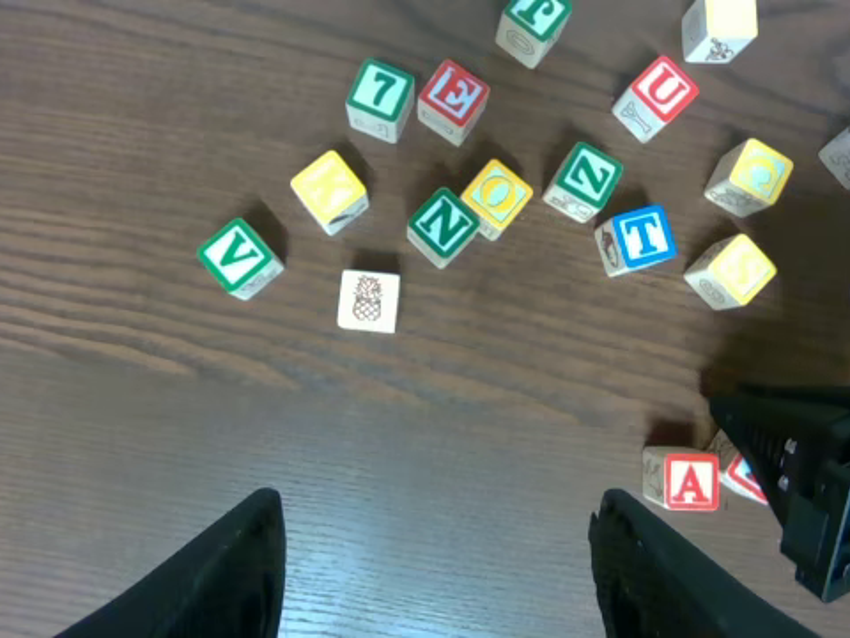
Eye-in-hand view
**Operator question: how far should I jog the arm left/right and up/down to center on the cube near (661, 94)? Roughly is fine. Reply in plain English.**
The offset is 13 cm to the right and 4 cm up.

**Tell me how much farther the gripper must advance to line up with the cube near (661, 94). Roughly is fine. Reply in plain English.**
The cube near (661, 94): 27 cm.

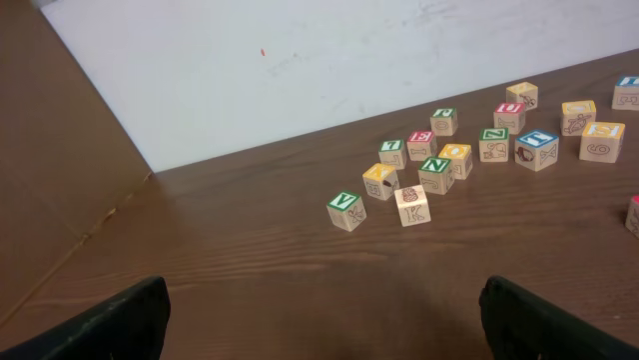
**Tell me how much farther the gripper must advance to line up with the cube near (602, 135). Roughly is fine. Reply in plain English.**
The cube near (602, 135): 24 cm.

